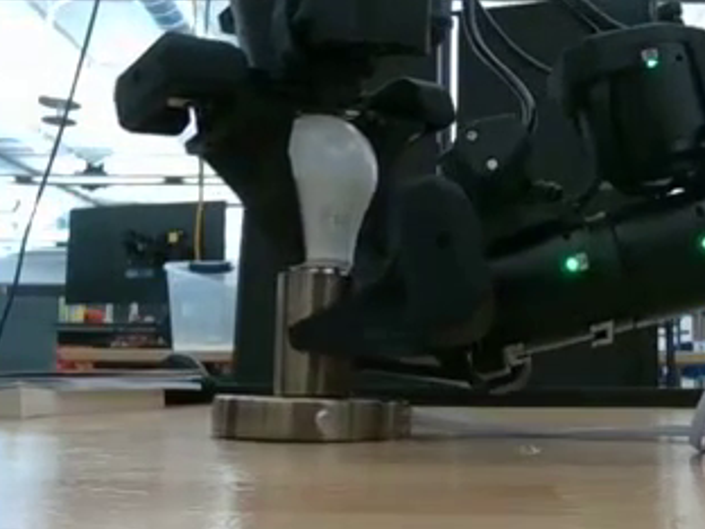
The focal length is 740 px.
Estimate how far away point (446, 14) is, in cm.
36.6
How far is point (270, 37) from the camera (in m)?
0.369
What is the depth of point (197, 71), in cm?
31.0
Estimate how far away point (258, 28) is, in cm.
37.2
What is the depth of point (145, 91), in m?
0.322
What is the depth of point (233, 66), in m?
0.324
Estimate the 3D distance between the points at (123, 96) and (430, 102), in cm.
16.5
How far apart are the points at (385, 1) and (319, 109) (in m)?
0.081
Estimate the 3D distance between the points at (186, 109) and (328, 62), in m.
0.075
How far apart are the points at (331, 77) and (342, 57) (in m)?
0.023
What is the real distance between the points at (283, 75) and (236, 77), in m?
0.047
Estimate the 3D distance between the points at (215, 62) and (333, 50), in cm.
7.6
